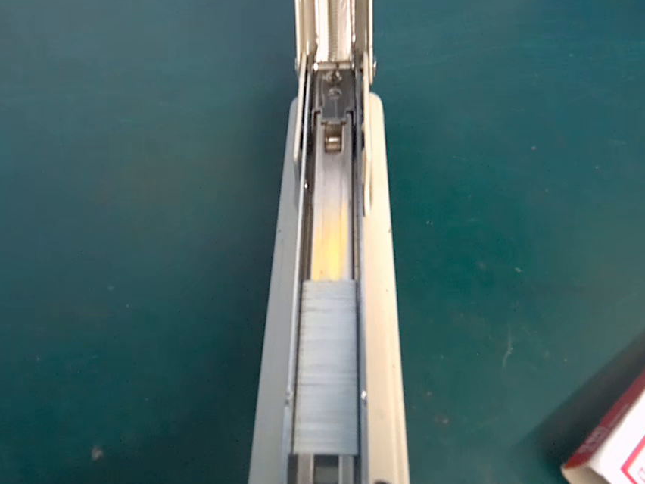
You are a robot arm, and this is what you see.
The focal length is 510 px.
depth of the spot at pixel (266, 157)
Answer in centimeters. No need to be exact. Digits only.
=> 17
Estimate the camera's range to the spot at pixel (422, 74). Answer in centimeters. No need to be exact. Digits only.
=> 19
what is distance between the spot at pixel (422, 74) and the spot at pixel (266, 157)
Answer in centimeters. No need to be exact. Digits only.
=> 7
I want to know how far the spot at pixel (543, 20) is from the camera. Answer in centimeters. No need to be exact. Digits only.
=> 22
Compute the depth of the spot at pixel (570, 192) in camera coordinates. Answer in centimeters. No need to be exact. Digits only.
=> 18
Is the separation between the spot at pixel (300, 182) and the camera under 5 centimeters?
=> no
